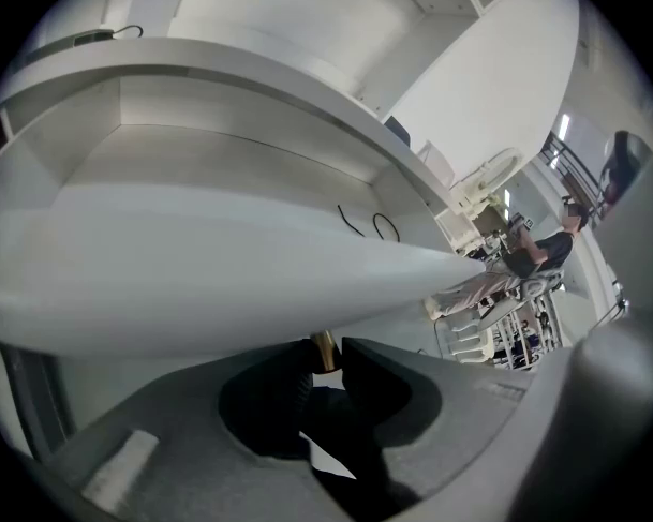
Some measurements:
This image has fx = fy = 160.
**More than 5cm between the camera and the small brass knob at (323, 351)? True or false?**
True

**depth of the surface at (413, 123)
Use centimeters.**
The camera is 59.7cm from the surface at (413, 123).

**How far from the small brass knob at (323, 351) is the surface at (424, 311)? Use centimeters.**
About 167.8cm, straight-line.

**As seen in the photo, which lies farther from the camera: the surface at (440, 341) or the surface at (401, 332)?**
The surface at (440, 341) is further.

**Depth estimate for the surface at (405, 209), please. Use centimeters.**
Its depth is about 31.4cm.

